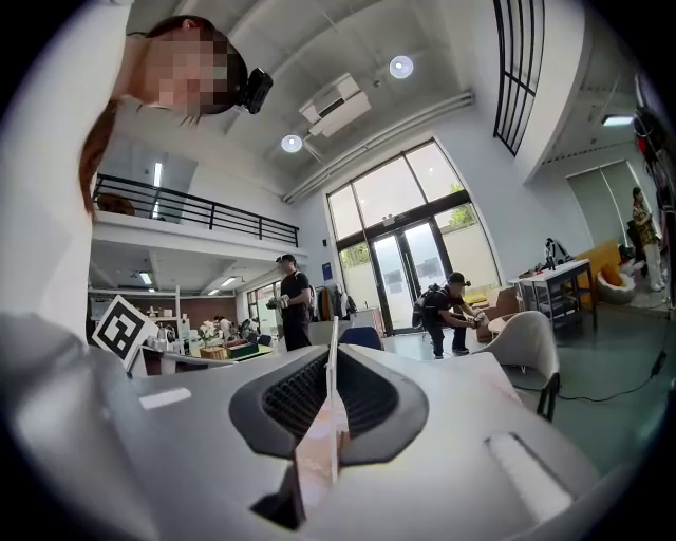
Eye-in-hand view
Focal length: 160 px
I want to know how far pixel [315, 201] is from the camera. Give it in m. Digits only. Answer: 4.922
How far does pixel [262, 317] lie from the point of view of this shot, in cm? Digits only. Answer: 622.2
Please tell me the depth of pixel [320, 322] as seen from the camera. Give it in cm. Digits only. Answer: 342.8
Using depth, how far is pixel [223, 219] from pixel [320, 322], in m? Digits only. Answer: 3.375
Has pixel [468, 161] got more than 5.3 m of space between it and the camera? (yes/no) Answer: No.
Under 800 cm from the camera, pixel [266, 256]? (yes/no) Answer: Yes.
